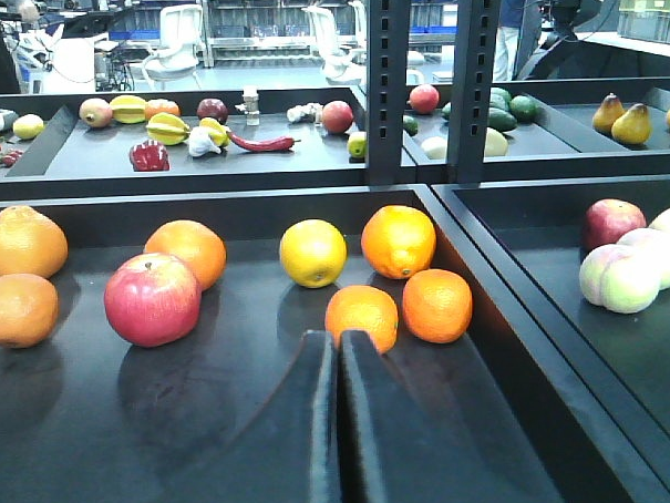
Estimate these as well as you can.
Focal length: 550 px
How far would I have to move to get from the point at column 450, row 461 to the point at column 606, row 281 in a straight line in inches? Return JSON. -> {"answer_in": 23.8}
Report the depth value at the point at column 38, row 338. (in inches) Return JSON. -> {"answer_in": 22.5}
Quick one: depth of the point at column 450, row 461 in inches? Return JSON. -> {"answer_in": 2.9}
